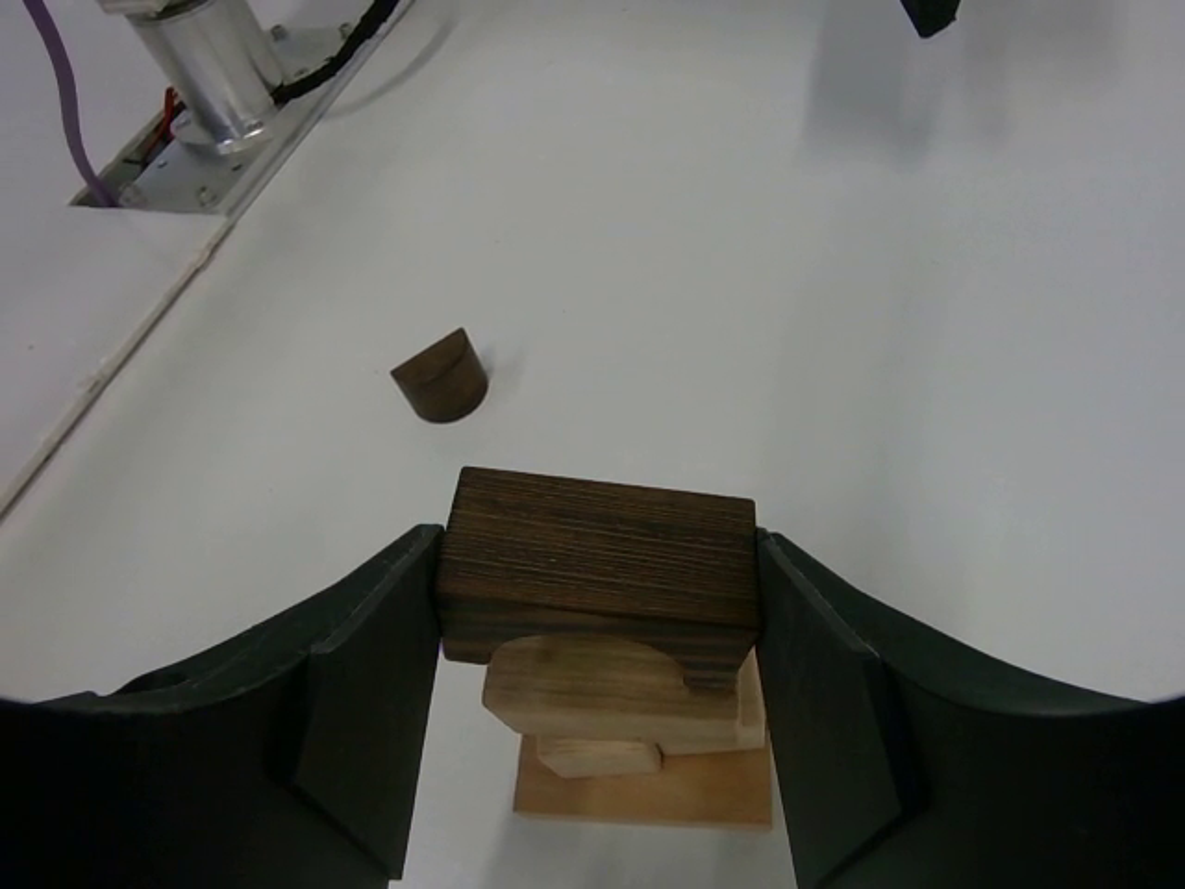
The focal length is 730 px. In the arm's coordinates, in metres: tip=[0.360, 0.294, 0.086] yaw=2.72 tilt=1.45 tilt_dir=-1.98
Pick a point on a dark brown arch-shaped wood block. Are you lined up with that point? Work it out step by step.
Dark brown arch-shaped wood block: at (545, 556)
Where the gripper would land, going straight down: (591, 559)
Offset right in the picture ≈ -0.007 m
Offset up in the picture ≈ -0.006 m
Picture right, in the arm's axes = (cos(yaw), sin(yaw)) = (cos(2.72), sin(2.72)) = (-0.912, 0.409)
Picture up, in the arm's axes = (-sin(yaw), cos(yaw)) = (-0.409, -0.912)
Move = offset right × picture right + offset up × picture up = -0.007 × (-0.912, 0.409) + (-0.006) × (-0.409, -0.912) = (0.009, 0.003) m
Goal = tip + move = (0.360, 0.294) + (0.009, 0.003) = (0.369, 0.297) m
Distance to move = √(0.009² + 0.003²) = 0.009 m
Lined up (within 0.02 m)? 0.009 < 0.02, so yes
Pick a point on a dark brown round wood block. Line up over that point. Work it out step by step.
Dark brown round wood block: at (441, 380)
Where the gripper would land, going straight down: (591, 559)
Offset right in the picture ≈ -0.075 m
Offset up in the picture ≈ 0.122 m
Picture right, in the arm's axes = (cos(yaw), sin(yaw)) = (cos(2.72), sin(2.72)) = (-0.912, 0.409)
Picture up, in the arm's axes = (-sin(yaw), cos(yaw)) = (-0.409, -0.912)
Move = offset right × picture right + offset up × picture up = -0.075 × (-0.912, 0.409) + 0.122 × (-0.409, -0.912) = (0.019, -0.142) m
Goal = tip + move = (0.360, 0.294) + (0.019, -0.142) = (0.379, 0.152) m
Distance to move = √(0.019² + (-0.142)²) = 0.143 m
Lined up before moving (within 0.02 m)? 0.143 ≥ 0.02, so no
